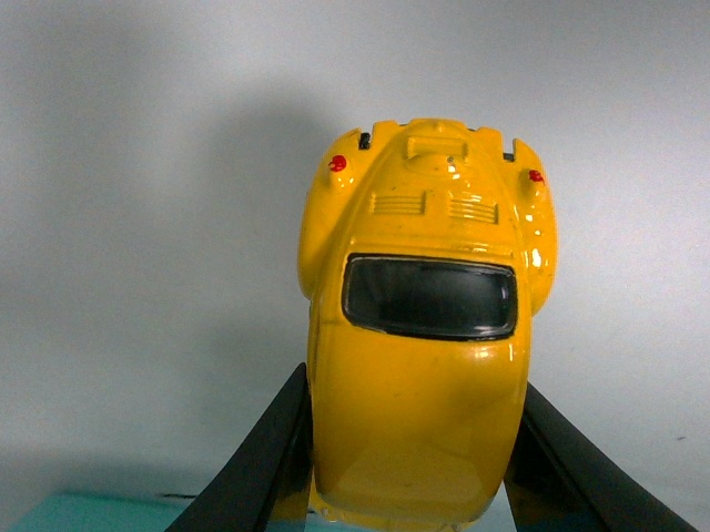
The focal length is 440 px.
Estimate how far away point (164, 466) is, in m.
0.194
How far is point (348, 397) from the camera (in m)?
0.071
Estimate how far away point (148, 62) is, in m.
0.150
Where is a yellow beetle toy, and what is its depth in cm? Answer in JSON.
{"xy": [427, 323], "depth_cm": 6.9}
